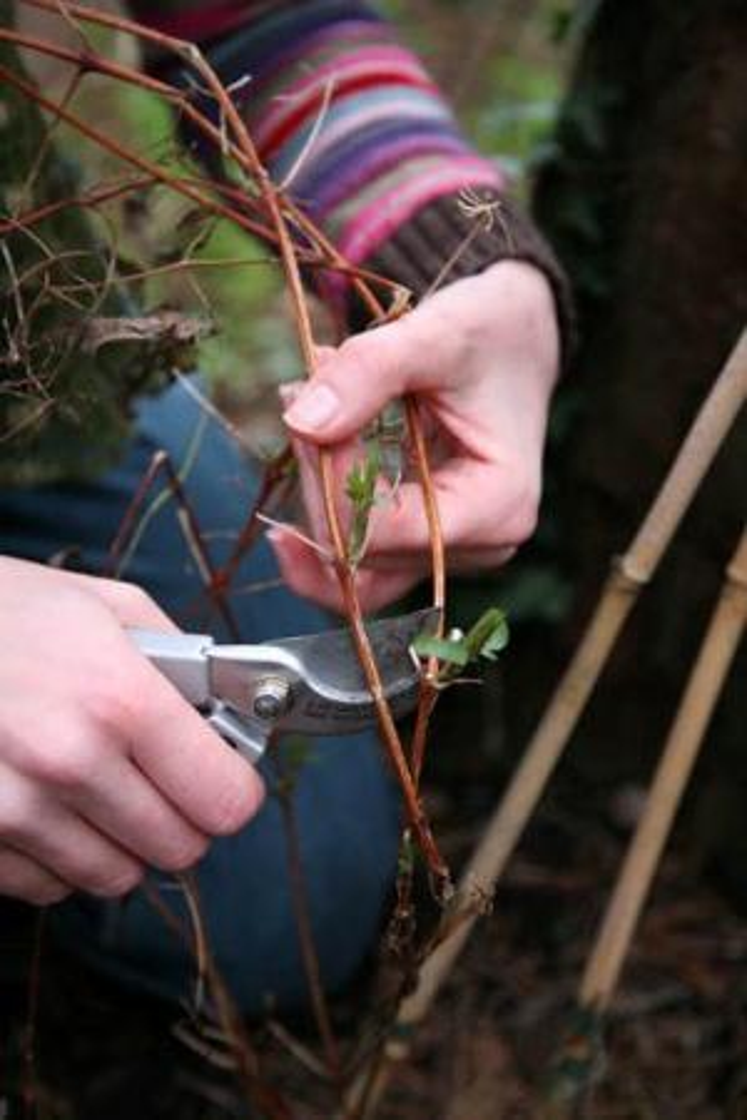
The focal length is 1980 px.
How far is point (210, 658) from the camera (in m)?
0.620
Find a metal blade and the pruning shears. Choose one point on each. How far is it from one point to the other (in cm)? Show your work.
Metal blade: pixel (347, 670), depth ~ 63.0 cm
Pruning shears: pixel (290, 678), depth ~ 62.2 cm
Gap in the image plane ~ 1.8 cm
Depth gap = 63.0 - 62.2 = 0.8 cm
Distance = sqrt(gap in the image plane**2 + depth gap**2) = sqrt(1.8**2 + 0.8**2) = 2.0 cm
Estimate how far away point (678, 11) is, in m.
0.914
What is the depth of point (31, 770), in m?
0.612
